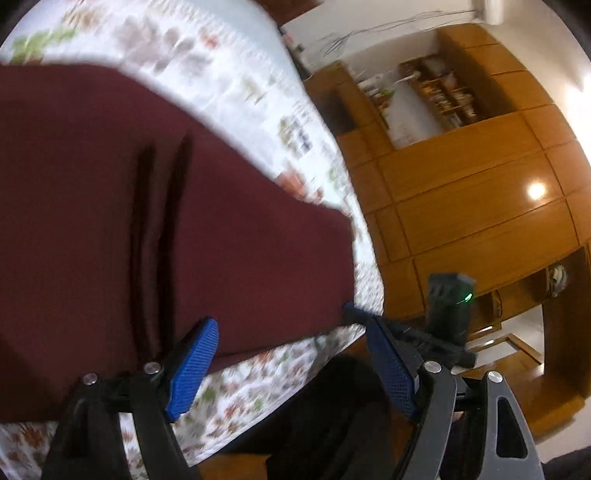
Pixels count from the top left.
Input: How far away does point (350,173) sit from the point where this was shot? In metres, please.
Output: 1.702
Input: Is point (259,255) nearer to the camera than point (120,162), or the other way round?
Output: point (120,162)
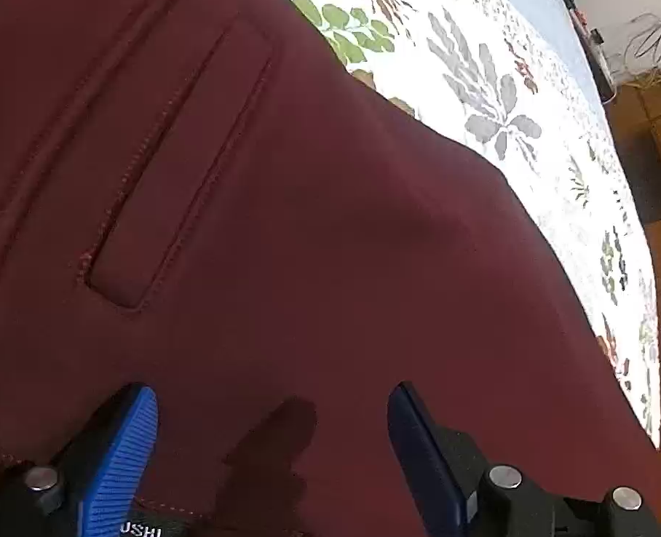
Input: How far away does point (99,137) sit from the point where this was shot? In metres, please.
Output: 0.095
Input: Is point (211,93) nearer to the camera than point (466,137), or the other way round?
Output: point (211,93)
